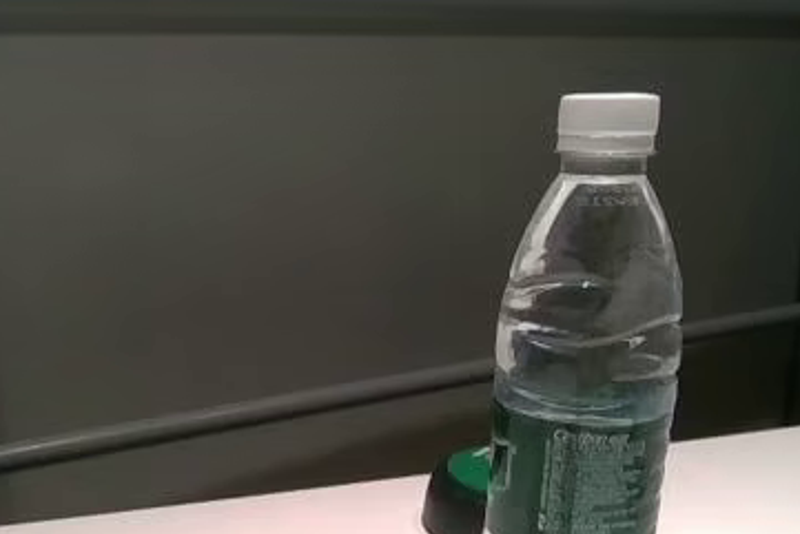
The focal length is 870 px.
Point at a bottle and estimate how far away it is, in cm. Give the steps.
Location: (590, 311)
Edge pixels: (495, 384), (674, 397)
Size in the image = √((674 − 495)² + (397 − 384)²) = 179 px
True size ≈ 5.8 cm
Distance from the camera = focal length × true size ÷ size in the image = 870 × 5.8 ÷ 179 = 28.2 cm
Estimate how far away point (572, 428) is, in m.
0.286
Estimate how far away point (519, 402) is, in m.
0.296
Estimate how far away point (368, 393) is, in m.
0.820
